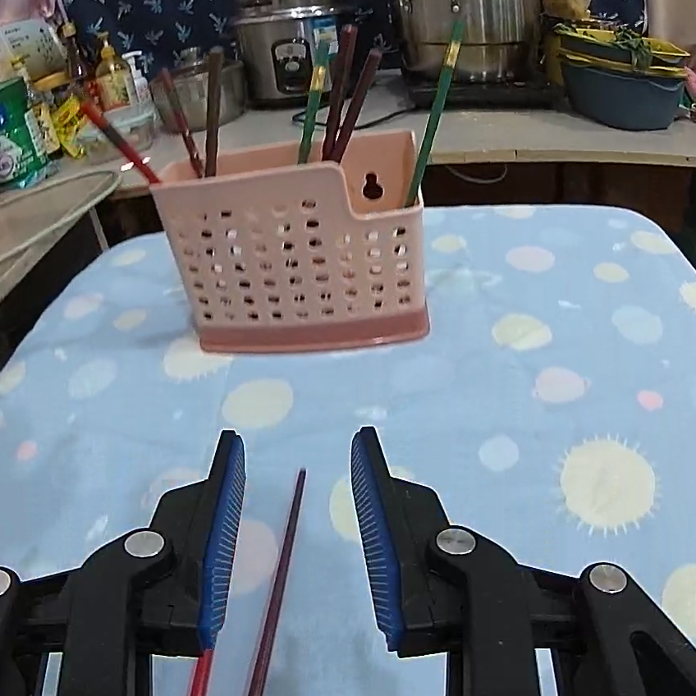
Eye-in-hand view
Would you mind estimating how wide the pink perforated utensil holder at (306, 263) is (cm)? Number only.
17.9
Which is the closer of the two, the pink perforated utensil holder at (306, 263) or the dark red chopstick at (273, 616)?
dark red chopstick
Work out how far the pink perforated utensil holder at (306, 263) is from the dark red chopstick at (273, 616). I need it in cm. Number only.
22.5
